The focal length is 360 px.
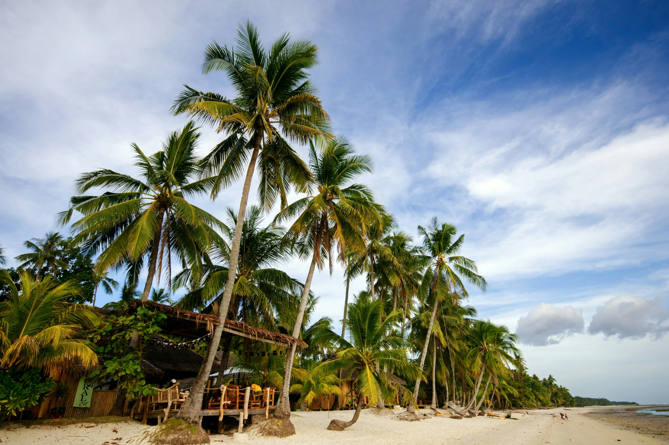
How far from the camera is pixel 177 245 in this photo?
13.9 meters

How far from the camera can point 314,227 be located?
15.0 meters

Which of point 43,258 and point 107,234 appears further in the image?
point 43,258

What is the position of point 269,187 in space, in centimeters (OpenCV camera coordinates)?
(-258, -136, 1412)

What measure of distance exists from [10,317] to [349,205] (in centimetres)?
1044

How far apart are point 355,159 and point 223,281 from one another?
7.45 meters

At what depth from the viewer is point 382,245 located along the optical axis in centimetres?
2322

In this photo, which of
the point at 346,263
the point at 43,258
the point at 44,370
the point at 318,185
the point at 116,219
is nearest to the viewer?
the point at 44,370

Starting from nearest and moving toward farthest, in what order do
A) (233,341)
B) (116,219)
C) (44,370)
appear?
(44,370) → (116,219) → (233,341)

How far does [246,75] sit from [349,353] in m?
10.5

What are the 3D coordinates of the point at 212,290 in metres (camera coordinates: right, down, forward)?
(-4.75, 2.66, 13.98)

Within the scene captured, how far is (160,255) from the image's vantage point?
1321cm

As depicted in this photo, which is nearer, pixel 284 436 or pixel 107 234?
pixel 284 436

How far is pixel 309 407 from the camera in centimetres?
2280

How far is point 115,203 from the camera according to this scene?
13188mm

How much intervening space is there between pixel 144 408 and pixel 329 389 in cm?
1080

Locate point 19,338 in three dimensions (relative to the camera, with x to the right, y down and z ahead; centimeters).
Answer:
(-760, 280, 863)

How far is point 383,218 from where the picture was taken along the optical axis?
60.5ft

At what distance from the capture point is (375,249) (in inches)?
942

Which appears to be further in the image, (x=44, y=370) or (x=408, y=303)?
(x=408, y=303)

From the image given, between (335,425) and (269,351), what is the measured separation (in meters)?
7.04

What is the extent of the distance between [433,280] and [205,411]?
16233 mm

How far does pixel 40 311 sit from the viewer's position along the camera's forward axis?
9.34 m
